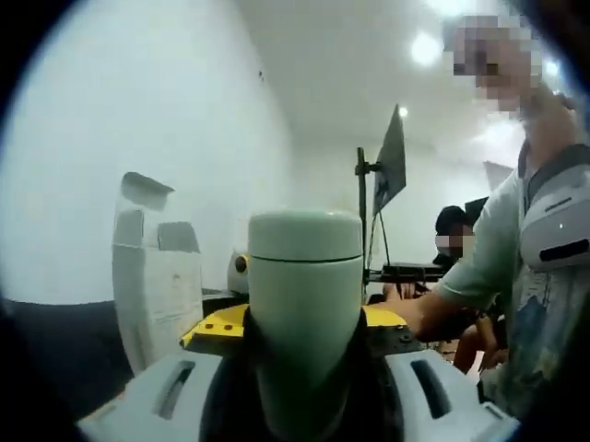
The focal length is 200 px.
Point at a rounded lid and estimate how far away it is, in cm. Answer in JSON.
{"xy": [286, 235], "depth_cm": 7.3}
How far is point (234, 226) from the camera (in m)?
1.07
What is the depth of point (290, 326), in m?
0.07
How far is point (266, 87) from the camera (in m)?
1.42
